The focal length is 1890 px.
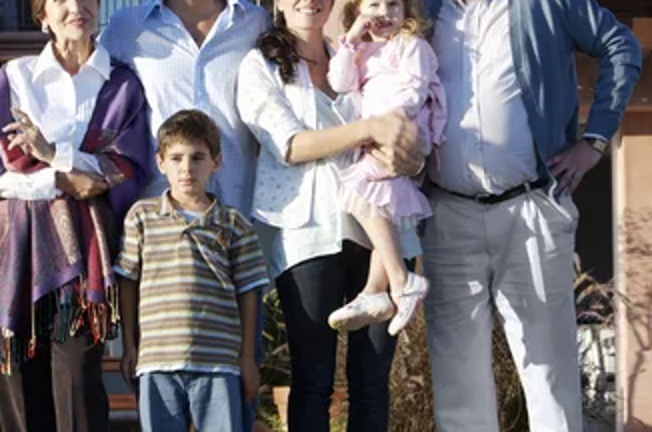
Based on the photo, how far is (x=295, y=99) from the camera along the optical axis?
609 centimetres

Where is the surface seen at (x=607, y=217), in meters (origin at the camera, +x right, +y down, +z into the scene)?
(2.44, 0.01, 16.48)

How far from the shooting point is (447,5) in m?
6.26

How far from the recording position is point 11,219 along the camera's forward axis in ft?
20.1

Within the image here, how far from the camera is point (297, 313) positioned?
19.9ft

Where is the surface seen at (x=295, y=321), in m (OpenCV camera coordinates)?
(-0.10, 0.34, 6.05)

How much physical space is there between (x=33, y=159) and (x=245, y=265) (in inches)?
30.5

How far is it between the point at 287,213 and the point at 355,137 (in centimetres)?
36

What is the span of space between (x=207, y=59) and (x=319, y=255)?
80cm

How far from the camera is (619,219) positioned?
15.4m

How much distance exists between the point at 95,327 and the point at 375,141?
1.08 m

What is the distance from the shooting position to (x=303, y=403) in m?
6.10

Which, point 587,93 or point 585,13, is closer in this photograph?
point 585,13

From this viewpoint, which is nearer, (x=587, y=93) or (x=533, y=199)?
(x=533, y=199)

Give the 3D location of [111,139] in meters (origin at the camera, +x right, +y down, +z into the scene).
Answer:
(-0.71, -0.25, 6.17)

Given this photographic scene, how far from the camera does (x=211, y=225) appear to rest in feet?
20.1

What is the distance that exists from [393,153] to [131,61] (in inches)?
42.0

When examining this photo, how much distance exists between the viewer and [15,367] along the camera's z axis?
6.09 meters

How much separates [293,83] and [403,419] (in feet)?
22.3

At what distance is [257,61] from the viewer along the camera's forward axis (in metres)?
6.14

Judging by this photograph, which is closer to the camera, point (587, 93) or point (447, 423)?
point (447, 423)
